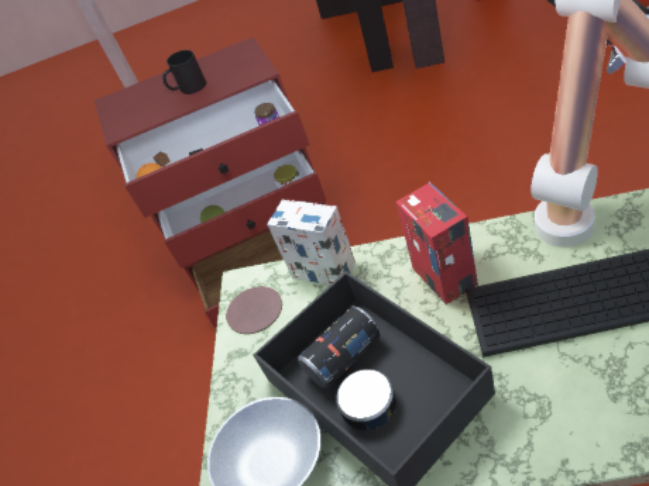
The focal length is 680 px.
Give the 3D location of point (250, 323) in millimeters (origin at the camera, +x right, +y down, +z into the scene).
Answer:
(-125, 138, 1186)

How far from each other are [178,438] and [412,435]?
1.287 meters

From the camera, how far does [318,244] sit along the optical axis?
3.670ft

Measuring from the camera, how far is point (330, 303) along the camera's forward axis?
111.7 centimetres

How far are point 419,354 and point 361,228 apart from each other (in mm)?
1444

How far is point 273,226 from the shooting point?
1.131 metres

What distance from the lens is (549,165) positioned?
1.056 m

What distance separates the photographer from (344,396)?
99.8cm

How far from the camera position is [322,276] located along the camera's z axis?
3.901 ft

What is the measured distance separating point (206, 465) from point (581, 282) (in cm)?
63.8

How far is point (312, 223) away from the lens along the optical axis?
110.7cm

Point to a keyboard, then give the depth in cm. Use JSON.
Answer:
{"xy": [586, 299], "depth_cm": 102.4}

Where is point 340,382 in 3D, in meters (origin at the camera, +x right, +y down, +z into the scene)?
(0.026, 0.216, 1.058)

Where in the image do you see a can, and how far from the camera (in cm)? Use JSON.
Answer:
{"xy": [366, 399], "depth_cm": 98.5}

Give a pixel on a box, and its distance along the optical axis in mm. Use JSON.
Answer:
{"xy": [438, 243], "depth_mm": 1002}

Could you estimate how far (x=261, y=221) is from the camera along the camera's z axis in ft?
7.094

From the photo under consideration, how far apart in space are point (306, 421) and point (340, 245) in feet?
0.995
